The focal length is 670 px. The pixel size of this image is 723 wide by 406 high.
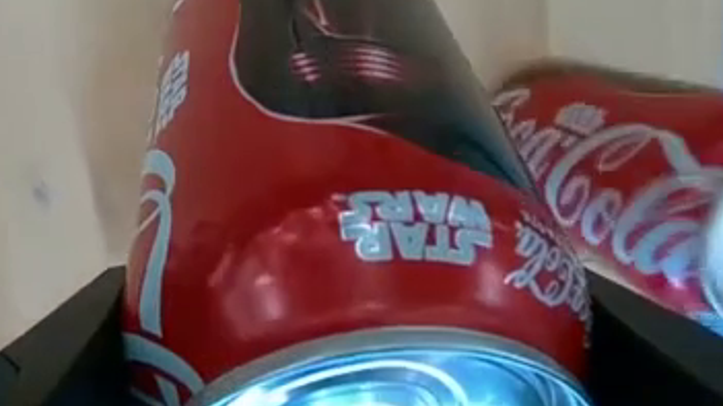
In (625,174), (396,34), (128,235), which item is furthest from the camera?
(128,235)

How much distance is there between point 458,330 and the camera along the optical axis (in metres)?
0.073

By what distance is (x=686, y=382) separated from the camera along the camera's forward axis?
0.253ft

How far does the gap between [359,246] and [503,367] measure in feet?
0.072

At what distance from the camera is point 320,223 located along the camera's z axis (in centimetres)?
7.4

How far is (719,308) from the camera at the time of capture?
194mm

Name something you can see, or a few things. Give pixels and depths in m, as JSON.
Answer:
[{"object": "red Coca-Cola can", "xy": [334, 320], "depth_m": 0.071}]

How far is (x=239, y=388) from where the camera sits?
0.230 ft

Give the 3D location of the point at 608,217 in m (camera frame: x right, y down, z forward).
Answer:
(0.074, 0.004, 0.214)

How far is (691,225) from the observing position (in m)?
0.191

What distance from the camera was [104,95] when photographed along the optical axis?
0.279 metres

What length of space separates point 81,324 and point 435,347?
44 mm

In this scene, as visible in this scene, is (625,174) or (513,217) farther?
(625,174)

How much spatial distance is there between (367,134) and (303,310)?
0.025 m

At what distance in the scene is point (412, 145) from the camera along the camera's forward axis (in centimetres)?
8.5

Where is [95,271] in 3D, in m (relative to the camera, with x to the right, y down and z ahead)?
(-0.125, 0.032, 0.303)

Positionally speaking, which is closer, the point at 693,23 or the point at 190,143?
the point at 190,143

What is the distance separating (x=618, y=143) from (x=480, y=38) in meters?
0.083
